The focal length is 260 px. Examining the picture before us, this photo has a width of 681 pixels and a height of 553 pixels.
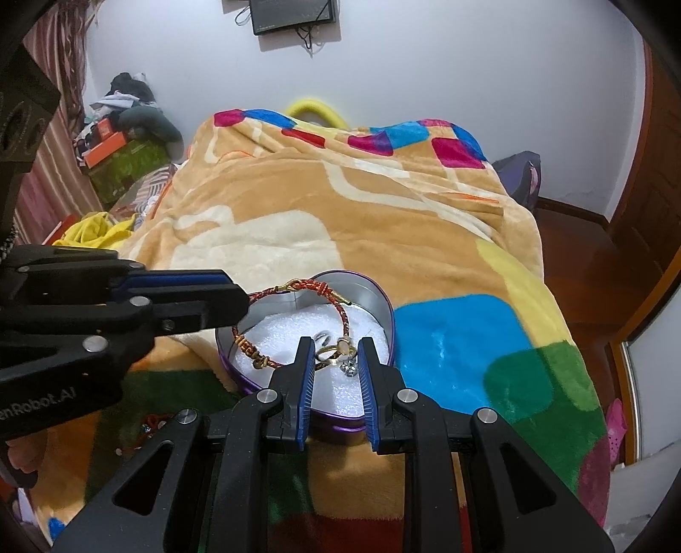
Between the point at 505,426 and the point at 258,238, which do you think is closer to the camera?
the point at 505,426

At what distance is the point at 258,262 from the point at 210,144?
0.49 m

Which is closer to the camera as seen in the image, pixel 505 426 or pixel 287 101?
pixel 505 426

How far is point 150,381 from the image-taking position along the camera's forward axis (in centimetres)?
14.3

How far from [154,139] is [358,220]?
1.76 meters

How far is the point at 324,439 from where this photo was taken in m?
0.11

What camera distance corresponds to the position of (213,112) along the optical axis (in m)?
1.21

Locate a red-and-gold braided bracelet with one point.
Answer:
[341, 309]

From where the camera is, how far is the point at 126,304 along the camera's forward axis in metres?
0.07

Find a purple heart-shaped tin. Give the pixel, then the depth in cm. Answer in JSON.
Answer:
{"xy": [385, 314], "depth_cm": 14.6}

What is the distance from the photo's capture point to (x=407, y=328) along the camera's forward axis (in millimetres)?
168

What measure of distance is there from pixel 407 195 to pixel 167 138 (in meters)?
1.74

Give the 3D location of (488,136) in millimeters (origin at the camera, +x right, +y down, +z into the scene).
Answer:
(822, -760, 1044)

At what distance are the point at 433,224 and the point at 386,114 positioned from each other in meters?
1.18

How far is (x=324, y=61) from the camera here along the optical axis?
3.099 feet

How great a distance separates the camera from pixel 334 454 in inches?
4.35

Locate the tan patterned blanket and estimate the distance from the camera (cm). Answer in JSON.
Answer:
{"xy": [383, 203], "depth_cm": 26.4}

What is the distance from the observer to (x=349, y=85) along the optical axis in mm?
1028

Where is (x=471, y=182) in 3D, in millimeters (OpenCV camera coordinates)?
(282, -200, 450)

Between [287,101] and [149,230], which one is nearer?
[149,230]
